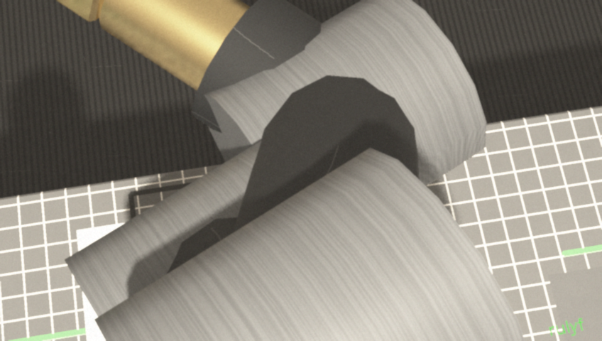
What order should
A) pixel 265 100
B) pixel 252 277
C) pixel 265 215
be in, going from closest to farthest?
pixel 252 277, pixel 265 215, pixel 265 100

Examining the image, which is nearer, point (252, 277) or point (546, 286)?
point (252, 277)

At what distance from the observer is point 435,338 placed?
34.2cm

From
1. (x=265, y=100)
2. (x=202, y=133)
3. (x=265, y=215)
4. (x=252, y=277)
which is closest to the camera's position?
(x=252, y=277)

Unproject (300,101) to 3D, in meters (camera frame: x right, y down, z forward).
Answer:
(0.000, -0.033, 0.518)

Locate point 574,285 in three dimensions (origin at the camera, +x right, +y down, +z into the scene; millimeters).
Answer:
(176, 74, 700)

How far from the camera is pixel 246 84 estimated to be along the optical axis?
548 millimetres

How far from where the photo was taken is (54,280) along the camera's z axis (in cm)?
70.2

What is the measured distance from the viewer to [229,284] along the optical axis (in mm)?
350

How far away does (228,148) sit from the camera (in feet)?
1.931

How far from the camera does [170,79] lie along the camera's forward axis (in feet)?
5.928

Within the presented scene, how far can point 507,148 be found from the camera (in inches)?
28.99

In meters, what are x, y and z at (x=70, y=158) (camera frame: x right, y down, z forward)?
(-0.371, -0.019, 1.754)

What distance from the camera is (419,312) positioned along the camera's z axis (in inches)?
13.42

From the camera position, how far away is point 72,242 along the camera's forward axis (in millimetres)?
712

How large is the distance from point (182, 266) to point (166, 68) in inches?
9.37

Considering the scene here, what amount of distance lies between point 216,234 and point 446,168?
0.170m

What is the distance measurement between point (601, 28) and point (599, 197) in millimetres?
1189

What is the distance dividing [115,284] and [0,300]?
26.4 centimetres

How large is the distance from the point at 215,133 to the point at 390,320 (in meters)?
0.280

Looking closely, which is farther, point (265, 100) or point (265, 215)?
point (265, 100)

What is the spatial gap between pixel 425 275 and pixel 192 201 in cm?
16.6
